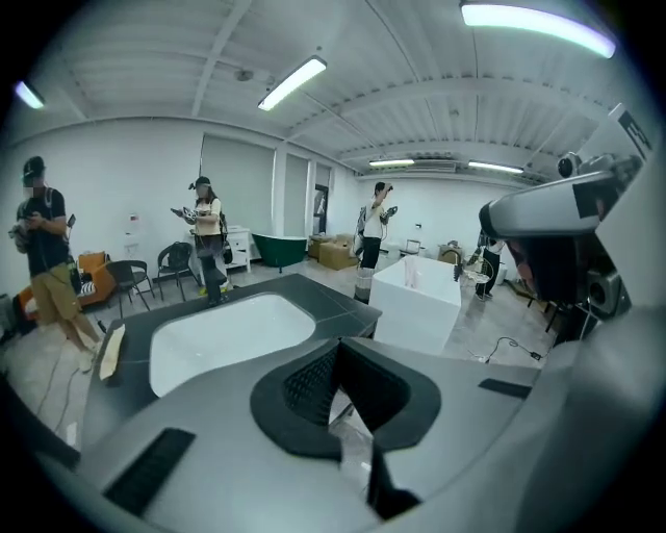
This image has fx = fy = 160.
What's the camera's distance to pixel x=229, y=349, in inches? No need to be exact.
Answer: Around 15 in.
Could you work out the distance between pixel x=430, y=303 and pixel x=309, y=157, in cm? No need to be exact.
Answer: Around 427 cm.
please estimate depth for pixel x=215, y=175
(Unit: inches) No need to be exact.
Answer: Around 88 in.
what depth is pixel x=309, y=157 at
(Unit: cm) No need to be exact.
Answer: Around 365 cm.
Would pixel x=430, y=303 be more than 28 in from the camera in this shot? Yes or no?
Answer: Yes.
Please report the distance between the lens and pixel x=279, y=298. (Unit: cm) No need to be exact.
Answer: Around 58 cm.
